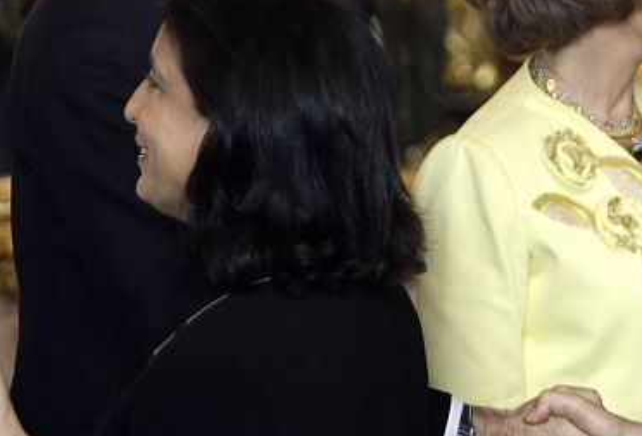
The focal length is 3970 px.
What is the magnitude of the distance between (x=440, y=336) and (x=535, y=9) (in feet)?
2.14

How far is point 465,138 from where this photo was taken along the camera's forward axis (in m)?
6.14

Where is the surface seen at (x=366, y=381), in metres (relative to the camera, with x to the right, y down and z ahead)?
(0.05, 0.18, 4.38)

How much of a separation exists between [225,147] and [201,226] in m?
0.11

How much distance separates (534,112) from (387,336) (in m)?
1.78

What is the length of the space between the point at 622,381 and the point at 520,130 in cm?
43

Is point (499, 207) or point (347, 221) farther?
point (499, 207)

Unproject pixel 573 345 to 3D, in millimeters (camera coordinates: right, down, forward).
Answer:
(384, 194, 6028)

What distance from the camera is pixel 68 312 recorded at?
19.2 feet

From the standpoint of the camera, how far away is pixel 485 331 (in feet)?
19.4

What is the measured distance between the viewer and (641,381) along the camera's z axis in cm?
609

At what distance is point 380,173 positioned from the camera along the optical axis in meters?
4.43

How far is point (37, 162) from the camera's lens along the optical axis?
19.1 ft

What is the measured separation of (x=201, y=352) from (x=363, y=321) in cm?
31

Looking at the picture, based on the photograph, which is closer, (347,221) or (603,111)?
(347,221)

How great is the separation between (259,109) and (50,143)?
146cm

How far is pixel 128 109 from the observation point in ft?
15.6

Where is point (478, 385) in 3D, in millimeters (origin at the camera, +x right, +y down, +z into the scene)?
(235, 249, 5911)

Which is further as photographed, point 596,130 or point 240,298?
point 596,130

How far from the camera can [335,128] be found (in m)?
4.34

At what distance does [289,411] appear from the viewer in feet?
13.7
